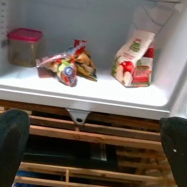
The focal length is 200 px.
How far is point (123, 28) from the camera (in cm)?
51.4
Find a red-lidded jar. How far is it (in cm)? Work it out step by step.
Location: (23, 47)
Edges: (7, 44), (37, 49)
Apparent size = √((37 - 7)² + (49 - 44)²) = 30 px
Actual size ≈ 6.6 cm
Distance from the camera = focal length · actual size / apparent size = 200 · 6.6 / 30 = 44.0 cm
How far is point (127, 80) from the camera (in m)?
0.443
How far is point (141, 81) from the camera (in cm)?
45.2
